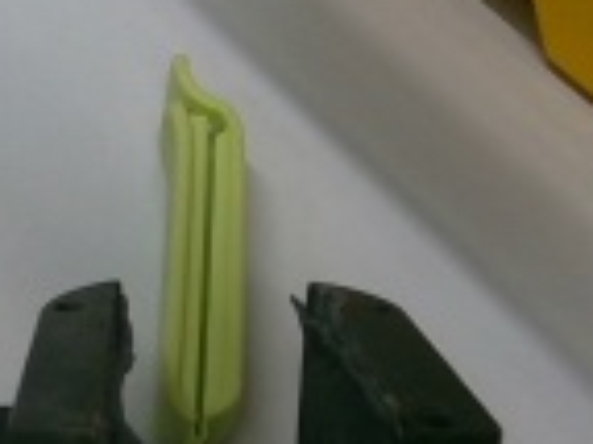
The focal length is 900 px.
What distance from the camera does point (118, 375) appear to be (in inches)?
3.32

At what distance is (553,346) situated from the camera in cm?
14.4

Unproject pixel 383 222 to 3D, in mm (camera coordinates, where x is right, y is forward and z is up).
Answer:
(13, 152, 0)

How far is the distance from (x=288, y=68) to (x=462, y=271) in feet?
0.16

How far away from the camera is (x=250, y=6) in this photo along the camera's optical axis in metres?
0.18

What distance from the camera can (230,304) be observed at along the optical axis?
10.7 centimetres

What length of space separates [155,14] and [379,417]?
0.11 meters

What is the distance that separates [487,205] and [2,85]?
0.277ft

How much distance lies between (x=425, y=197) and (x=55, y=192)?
0.06 m

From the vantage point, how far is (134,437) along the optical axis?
0.11 m

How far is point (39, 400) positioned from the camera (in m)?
0.07

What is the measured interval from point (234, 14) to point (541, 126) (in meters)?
0.06

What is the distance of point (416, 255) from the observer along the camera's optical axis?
14.9 centimetres

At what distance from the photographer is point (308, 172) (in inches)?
6.09

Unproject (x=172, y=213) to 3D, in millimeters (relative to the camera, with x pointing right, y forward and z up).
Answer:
(-18, 130, 1)

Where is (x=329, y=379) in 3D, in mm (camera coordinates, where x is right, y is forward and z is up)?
(3, 89, -15)

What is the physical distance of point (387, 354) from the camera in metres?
0.09
